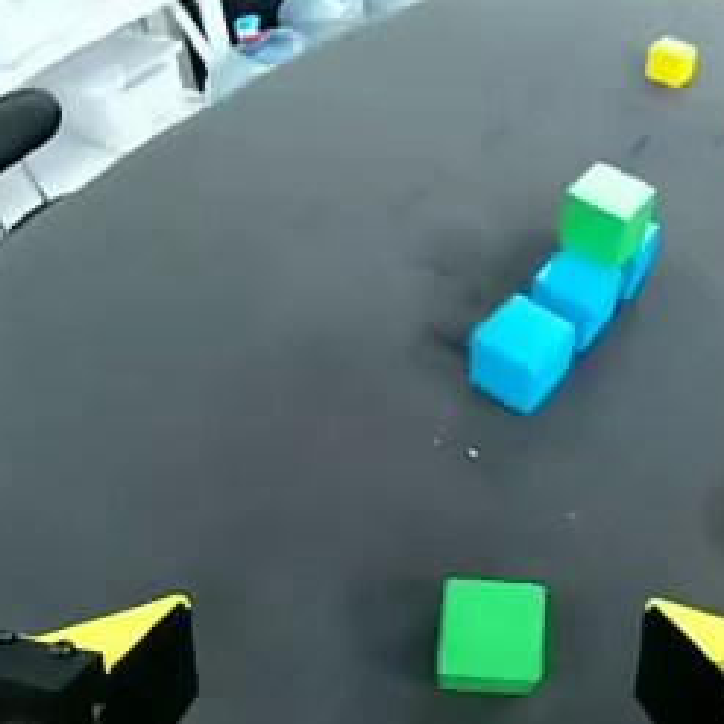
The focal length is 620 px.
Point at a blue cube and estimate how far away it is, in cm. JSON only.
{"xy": [520, 341], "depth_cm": 23.3}
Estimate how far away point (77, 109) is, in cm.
138.1
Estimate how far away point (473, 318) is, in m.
0.281
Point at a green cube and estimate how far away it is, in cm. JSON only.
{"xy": [488, 617], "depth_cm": 17.2}
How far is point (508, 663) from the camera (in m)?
0.163
